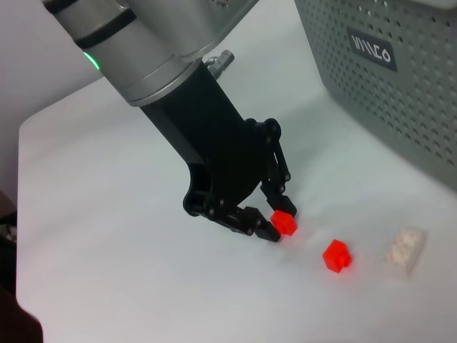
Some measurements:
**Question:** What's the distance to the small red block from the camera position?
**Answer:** Estimated at 36.4 cm.

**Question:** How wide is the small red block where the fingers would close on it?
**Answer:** Just about 2.2 cm.

